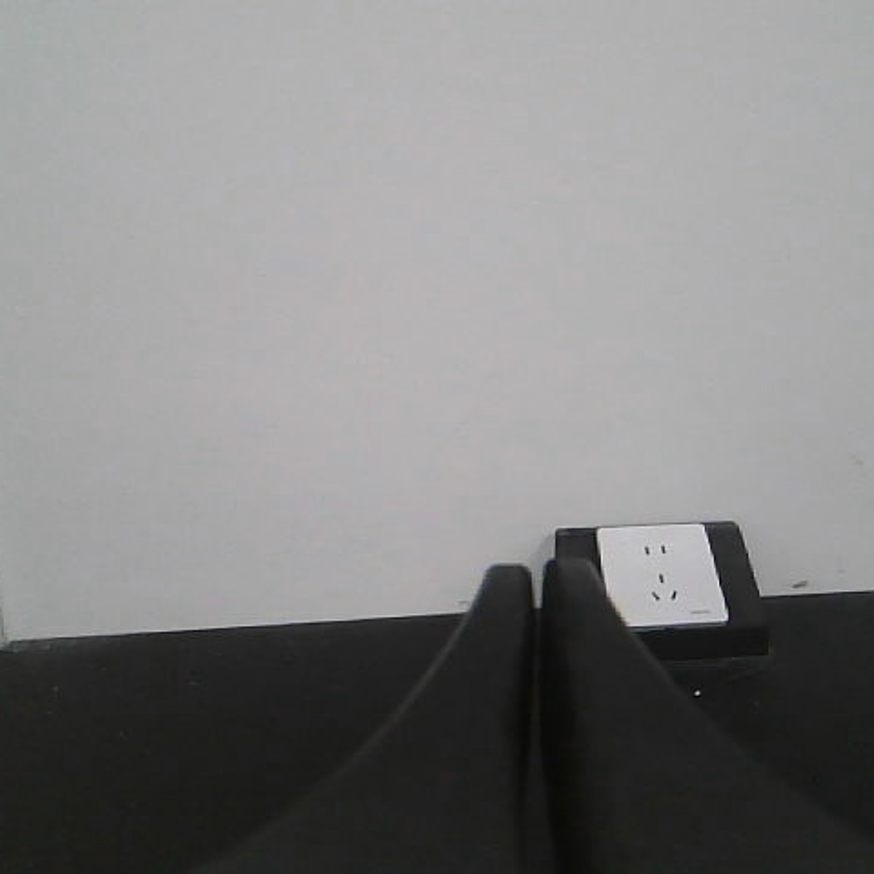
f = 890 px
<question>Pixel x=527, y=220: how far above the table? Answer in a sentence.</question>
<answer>Measured up from the table, pixel x=527, y=220 is at 31.3 cm.</answer>
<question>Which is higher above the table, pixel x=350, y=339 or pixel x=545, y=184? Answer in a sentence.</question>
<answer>Of pixel x=350, y=339 and pixel x=545, y=184, pixel x=545, y=184 is higher.</answer>
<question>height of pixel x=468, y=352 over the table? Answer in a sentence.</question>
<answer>Pixel x=468, y=352 is 21.4 cm above the table.</answer>
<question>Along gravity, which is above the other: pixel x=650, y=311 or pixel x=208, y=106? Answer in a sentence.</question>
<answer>The one that's higher is pixel x=208, y=106.</answer>
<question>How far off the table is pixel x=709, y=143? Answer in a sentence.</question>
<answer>Measured up from the table, pixel x=709, y=143 is at 36.6 cm.</answer>
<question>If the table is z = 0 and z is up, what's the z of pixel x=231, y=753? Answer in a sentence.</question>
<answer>Relative to the table, the height of pixel x=231, y=753 is 0.0 cm.</answer>
